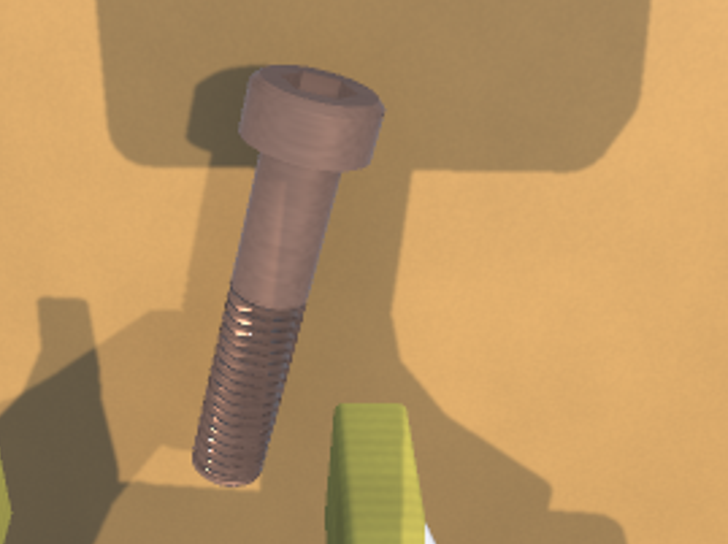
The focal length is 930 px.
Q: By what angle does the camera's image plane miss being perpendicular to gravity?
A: approximately 26°
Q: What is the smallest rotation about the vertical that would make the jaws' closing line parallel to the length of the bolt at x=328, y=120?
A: approximately 79°
